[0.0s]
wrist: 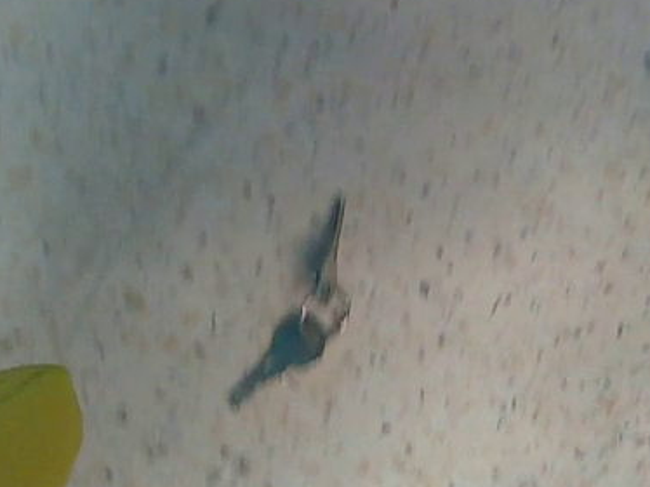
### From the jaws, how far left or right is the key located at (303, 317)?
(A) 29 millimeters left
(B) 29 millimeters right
A

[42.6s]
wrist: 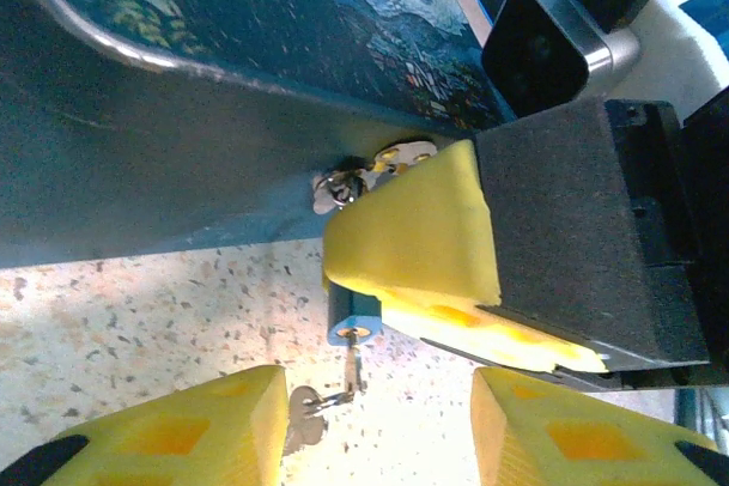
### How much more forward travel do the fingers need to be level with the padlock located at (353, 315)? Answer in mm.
21 millimeters

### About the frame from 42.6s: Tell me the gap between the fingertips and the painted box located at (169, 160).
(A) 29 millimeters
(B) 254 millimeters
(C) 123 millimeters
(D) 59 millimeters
D

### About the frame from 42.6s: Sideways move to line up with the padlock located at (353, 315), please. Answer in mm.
6 millimeters left

